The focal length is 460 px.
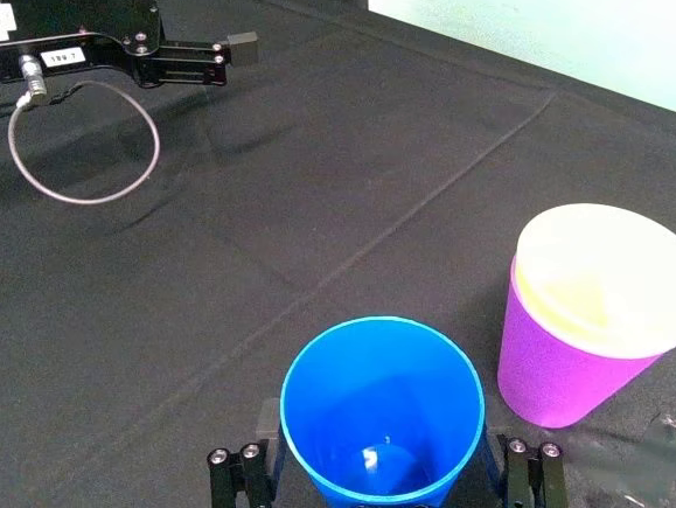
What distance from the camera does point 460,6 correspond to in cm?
78.1

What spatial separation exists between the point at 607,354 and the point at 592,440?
8.6 centimetres

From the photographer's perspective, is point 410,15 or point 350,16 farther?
point 410,15

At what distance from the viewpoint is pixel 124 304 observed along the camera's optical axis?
0.933 feet

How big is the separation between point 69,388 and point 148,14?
0.22 m

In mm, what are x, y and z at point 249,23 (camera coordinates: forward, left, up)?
(576, 110, 286)

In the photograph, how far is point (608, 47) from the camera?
0.64 metres

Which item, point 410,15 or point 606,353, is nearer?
point 606,353

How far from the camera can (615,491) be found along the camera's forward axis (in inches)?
7.60

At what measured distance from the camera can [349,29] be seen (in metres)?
0.54

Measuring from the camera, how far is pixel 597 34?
64.1cm

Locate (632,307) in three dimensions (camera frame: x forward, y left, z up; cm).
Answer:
(15.3, -10.0, -1.8)

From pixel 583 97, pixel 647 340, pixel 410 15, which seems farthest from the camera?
pixel 410 15

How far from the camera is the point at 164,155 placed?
391 mm

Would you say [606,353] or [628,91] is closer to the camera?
[606,353]

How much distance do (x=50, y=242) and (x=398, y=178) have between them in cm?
25.5

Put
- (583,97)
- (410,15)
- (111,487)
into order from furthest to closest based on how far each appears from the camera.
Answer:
1. (410,15)
2. (583,97)
3. (111,487)

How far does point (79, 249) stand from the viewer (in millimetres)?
321

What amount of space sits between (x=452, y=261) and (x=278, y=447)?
6.90 inches

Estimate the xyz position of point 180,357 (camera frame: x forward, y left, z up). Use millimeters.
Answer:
(256, 87, -58)

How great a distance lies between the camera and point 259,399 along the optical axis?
235mm

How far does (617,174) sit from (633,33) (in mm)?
407

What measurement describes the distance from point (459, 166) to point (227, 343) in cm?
21.8
